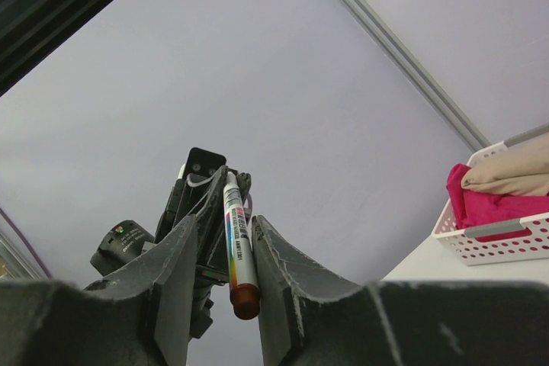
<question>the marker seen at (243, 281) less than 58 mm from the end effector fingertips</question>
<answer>yes</answer>
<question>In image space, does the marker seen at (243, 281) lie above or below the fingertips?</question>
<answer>below</answer>
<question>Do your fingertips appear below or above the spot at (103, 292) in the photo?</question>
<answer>above</answer>
